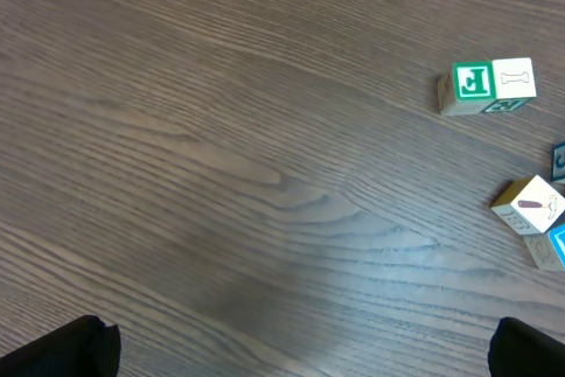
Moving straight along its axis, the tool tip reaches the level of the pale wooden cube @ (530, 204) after 0.168 meters.
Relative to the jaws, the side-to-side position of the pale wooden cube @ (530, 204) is 0.170 meters right.
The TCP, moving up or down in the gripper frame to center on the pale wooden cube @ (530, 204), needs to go 0.044 meters down.
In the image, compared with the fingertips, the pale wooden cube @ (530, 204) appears higher.
